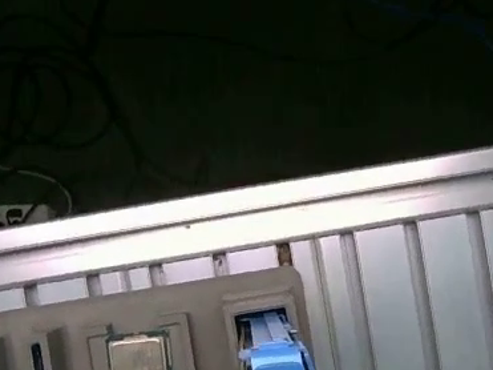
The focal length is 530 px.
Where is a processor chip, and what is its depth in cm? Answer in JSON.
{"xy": [140, 361], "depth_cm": 30.5}
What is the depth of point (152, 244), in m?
0.33
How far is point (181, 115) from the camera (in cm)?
114.4
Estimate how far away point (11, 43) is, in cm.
114.9
